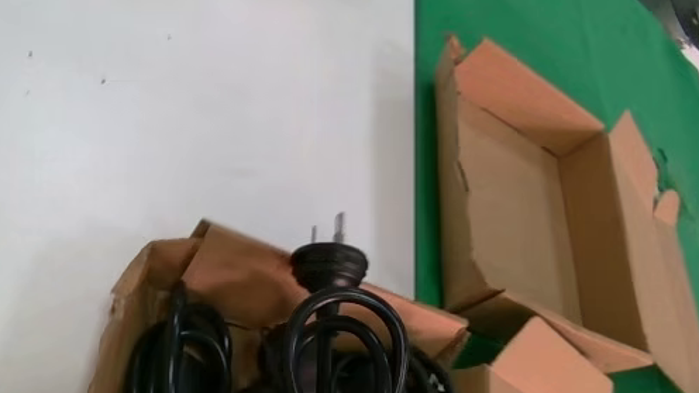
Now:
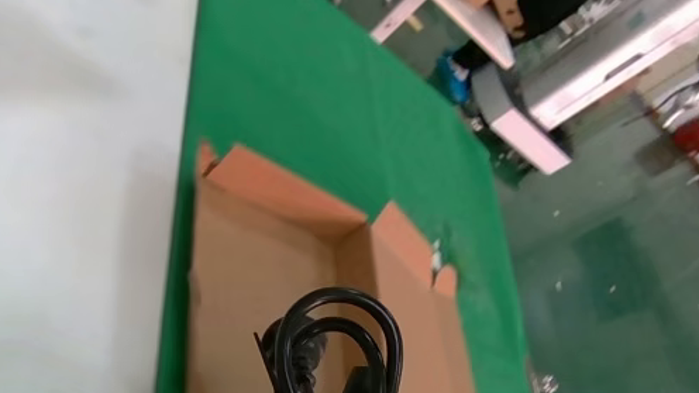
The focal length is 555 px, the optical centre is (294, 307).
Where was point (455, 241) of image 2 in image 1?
[671, 167]
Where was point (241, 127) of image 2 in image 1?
[466, 30]
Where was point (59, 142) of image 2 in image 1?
[314, 35]
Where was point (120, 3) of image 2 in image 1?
out of view
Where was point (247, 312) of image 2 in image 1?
[488, 216]
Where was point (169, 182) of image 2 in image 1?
[408, 81]
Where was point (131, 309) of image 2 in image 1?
[388, 202]
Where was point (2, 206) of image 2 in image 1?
[274, 92]
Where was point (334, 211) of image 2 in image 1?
[571, 118]
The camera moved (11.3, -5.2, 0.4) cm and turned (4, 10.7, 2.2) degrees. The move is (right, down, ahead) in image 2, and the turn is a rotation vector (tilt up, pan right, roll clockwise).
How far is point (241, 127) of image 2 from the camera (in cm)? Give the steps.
Same point in image 1: (466, 30)
Lens distortion: small
With the camera's turn undone = (466, 30) rotated by (-4, -10.7, -2.2) degrees = (345, 82)
Disparity in x = 345 - 241 = 104 px
Pixels from centre = 345 - 294 = 51 px
Depth = (focal length · move right - pixels from centre · move ahead) / disparity = (555 · 11.3 - 51 · 0.4) / 104 = (6271.5 - 20.4) / 104 = 6251.1 / 104 = 60.1 cm
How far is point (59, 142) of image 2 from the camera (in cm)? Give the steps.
Same point in image 1: (314, 35)
Lens distortion: small
With the camera's turn undone = (314, 35) rotated by (-4, -10.7, -2.2) degrees = (201, 80)
Disparity in x = 201 - 59 = 142 px
Pixels from centre = 201 - 294 = -93 px
Depth = (focal length · move right - pixels from centre · move ahead) / disparity = (555 · 11.3 - (-93) · 0.4) / 142 = (6271.5 - (-37.2)) / 142 = 6308.7 / 142 = 44.4 cm
